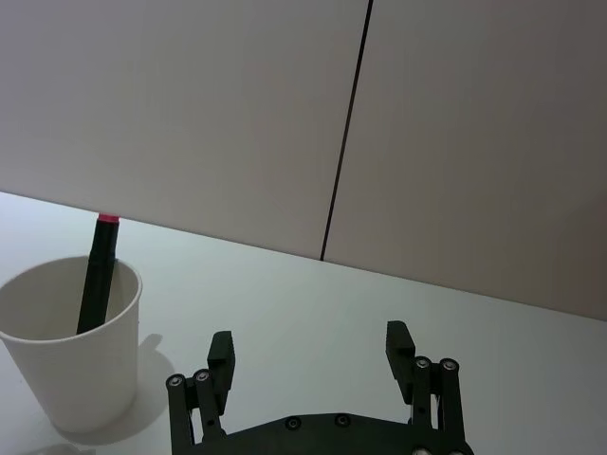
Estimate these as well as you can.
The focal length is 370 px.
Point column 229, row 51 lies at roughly 18 in from the camera.
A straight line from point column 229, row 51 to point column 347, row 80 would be 6 in long.
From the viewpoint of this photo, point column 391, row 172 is 20 in away.
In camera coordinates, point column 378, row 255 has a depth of 23 in.
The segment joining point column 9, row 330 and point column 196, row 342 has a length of 7 in.
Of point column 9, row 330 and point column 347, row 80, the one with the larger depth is point column 347, row 80.
